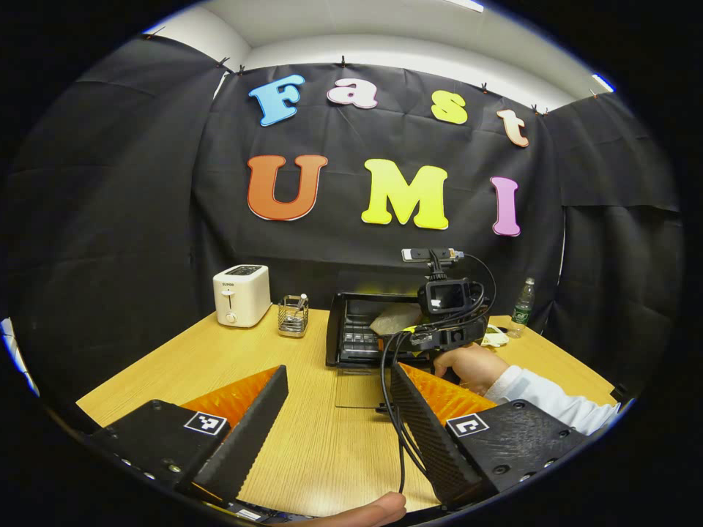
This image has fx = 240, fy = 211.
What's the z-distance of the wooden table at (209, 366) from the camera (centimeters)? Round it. roughly 38 cm
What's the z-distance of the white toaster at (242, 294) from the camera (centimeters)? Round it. roughly 56 cm
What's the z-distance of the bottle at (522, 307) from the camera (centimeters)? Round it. roughly 57 cm
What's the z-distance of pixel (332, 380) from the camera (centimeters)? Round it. roughly 41 cm
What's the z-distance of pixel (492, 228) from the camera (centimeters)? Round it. roughly 86 cm
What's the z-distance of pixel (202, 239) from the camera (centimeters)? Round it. roughly 83 cm
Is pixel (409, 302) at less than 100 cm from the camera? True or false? true
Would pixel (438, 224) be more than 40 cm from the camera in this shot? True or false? true
